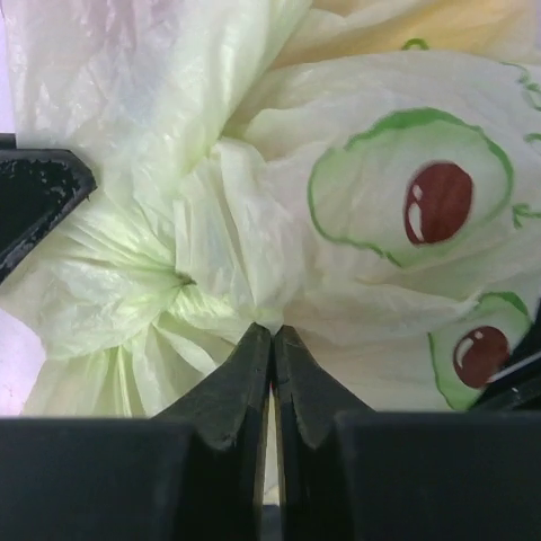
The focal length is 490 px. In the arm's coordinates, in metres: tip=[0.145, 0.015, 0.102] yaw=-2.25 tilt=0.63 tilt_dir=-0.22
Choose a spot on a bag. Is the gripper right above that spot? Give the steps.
Bag: pixel (328, 160)
Spot straight below the gripper: (339, 241)
Error right in the picture ≈ 0.015 m (as if seen from straight overhead; perspective puts the point's pixel left of the landing spot)
Error up in the picture ≈ 0.050 m
Picture right, in the arm's axes = (cos(yaw), sin(yaw)) = (cos(-2.25), sin(-2.25)) = (-0.628, -0.778)
Picture up, in the arm's axes = (-sin(yaw), cos(yaw)) = (0.778, -0.628)
Move = error right × picture right + error up × picture up = 0.015 × (-0.628, -0.778) + 0.050 × (0.778, -0.628) = (0.029, -0.043) m
Goal = tip + move = (0.145, 0.015) + (0.029, -0.043) = (0.174, -0.028) m
Distance to move = √(0.029² + (-0.043)²) = 0.052 m
Lined up (within 0.02 m)? 0.052 ≥ 0.02, so no
